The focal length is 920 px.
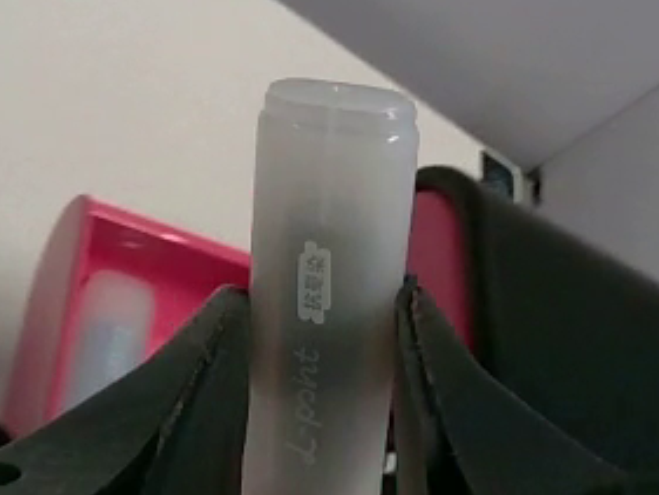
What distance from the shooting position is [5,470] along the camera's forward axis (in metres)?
0.078

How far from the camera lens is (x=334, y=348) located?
0.454ft

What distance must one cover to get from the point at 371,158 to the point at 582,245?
180 mm

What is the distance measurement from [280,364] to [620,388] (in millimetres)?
156

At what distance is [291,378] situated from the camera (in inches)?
5.53

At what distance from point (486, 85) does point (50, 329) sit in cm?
46.3

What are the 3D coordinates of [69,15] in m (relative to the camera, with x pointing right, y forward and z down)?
(-0.128, 0.451, -0.114)

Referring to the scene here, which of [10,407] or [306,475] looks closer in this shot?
[306,475]

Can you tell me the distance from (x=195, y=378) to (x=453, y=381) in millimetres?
29

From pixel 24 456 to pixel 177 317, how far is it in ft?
0.759

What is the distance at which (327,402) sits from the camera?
0.461ft

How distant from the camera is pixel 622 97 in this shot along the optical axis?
661 mm

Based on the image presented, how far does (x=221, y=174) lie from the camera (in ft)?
1.535

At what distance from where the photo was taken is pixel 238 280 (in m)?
0.317

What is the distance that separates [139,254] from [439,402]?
218mm

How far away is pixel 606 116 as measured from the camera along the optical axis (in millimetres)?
676

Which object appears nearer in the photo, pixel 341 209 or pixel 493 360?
pixel 341 209

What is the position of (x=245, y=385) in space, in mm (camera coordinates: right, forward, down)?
(-11, 127, 19)

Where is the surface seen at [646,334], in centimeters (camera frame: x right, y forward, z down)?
(10.1, 29.0, 2.8)

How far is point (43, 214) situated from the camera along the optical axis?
38.8 centimetres

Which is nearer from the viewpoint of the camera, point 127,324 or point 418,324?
point 418,324

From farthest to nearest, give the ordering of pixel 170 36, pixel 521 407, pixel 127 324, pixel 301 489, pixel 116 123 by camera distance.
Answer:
pixel 170 36 → pixel 116 123 → pixel 127 324 → pixel 301 489 → pixel 521 407

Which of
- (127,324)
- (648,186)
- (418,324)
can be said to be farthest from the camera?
(648,186)
